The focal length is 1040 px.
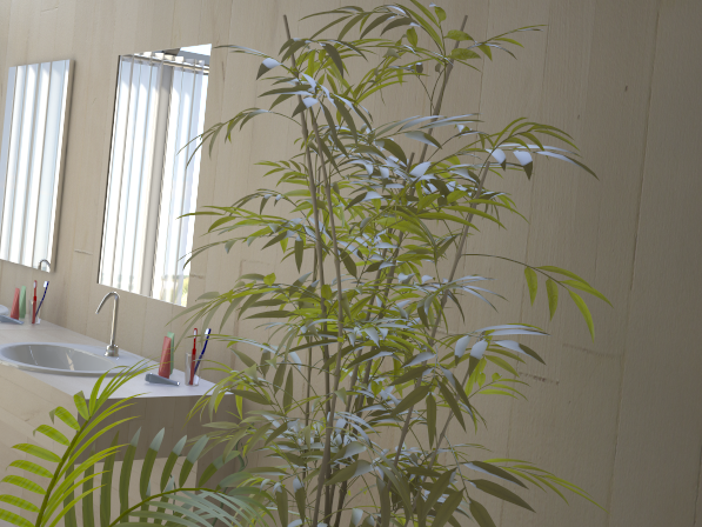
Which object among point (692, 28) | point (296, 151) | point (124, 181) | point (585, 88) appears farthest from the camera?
point (124, 181)

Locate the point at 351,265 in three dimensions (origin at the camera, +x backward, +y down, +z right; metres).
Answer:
(-1.80, 0.00, 0.00)

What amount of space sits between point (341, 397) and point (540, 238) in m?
0.74

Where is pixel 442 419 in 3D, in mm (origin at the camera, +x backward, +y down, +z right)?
(-2485, 361, 211)

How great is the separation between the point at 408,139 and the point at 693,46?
778mm

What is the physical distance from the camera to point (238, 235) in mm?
3162

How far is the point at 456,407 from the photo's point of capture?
164 cm

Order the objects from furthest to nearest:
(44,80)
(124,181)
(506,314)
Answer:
(44,80), (124,181), (506,314)

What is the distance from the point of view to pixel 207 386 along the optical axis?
10.4 feet

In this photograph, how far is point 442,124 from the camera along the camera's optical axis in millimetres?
1598

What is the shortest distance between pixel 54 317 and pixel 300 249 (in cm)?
250

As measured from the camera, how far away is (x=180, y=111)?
347 centimetres

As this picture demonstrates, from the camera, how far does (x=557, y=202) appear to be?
7.39 feet

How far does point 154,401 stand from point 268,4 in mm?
1221

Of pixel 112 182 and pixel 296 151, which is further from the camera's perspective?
pixel 112 182

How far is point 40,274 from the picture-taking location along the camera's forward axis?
14.0 ft

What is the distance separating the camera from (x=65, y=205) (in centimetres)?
412

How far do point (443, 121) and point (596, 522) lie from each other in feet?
3.21

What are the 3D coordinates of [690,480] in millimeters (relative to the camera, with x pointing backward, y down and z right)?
(-2007, 396, 619)

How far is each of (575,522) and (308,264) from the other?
40.9 inches

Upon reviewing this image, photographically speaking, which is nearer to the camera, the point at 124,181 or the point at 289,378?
the point at 289,378

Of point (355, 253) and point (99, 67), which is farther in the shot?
point (99, 67)

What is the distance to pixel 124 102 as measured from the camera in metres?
3.78
